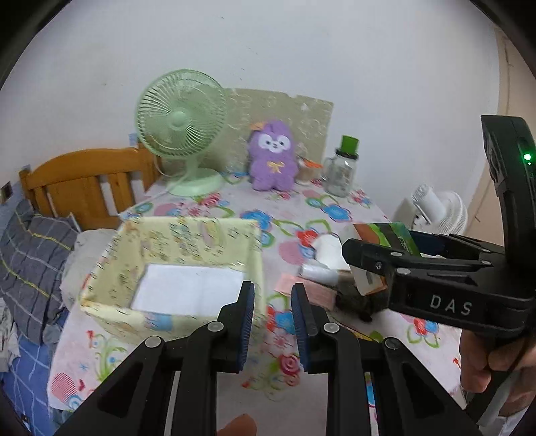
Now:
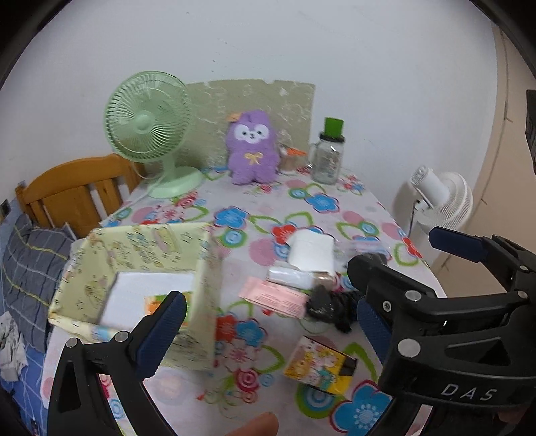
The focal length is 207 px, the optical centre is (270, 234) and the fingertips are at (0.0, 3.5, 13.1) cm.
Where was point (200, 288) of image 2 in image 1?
[262, 279]
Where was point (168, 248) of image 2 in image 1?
[212, 242]
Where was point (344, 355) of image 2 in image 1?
[372, 339]
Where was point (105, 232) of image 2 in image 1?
[144, 221]
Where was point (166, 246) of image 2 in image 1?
[210, 239]
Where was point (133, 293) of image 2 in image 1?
[165, 285]
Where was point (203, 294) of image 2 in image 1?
[264, 282]
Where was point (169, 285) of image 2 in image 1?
[206, 278]
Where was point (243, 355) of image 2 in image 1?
[284, 342]
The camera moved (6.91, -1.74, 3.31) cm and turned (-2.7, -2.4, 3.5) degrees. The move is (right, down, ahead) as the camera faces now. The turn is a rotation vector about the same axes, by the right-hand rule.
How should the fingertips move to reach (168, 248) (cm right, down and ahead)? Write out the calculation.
Same point in image 1: (212, 242)
Lens distortion: too large to triangulate
Depth by eye ≈ 25.9 cm
Right of the camera ≈ -14.0 cm
Down from the camera ≈ 1.9 cm
From the fingertips = (right, down, depth) - fingertips = (-14.0, 1.9, 25.9) - (0.0, 3.5, 13.1) = (-14.0, -1.6, 12.8) cm
Would the fingertips close on that exact spot? no
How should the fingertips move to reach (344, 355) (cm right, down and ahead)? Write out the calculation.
Same point in image 1: (372, 339)
Lens distortion: too large to triangulate
Depth by eye ≈ 19.6 cm
Right of the camera ≈ 8.5 cm
Down from the camera ≈ 13.9 cm
From the fingertips = (right, down, depth) - fingertips = (8.5, 13.9, 19.6) - (0.0, 3.5, 13.1) = (8.5, 10.4, 6.5) cm
Would the fingertips close on that exact spot? no
